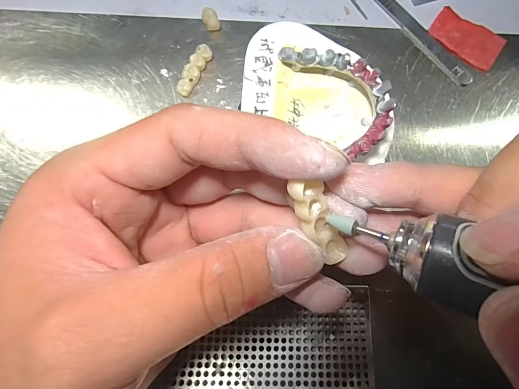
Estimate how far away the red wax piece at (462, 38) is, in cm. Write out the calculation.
Edges: (433, 20), (497, 58)
Real size ≈ 4.5 cm
Apparent size = √((497 − 433)² + (58 − 20)²) = 74 px
Focal length ≈ 330 px
Distance = focal length × real size ÷ apparent size = 330 × 4.5 ÷ 74 = 20.1 cm
